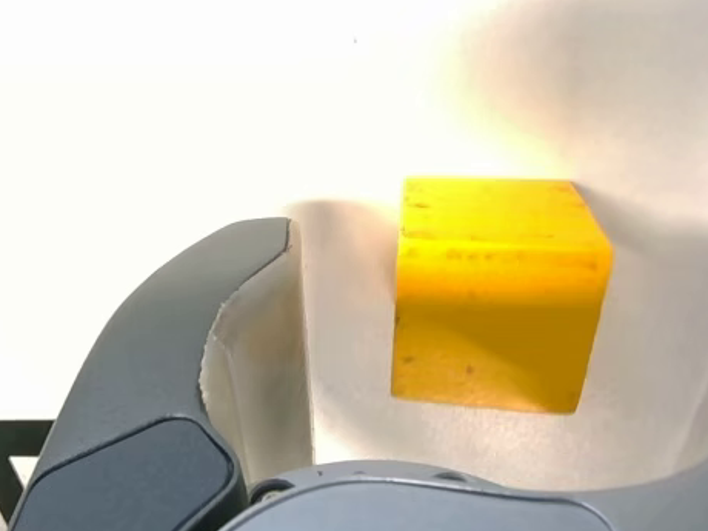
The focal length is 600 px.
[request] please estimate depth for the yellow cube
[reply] approximately 0.124 metres
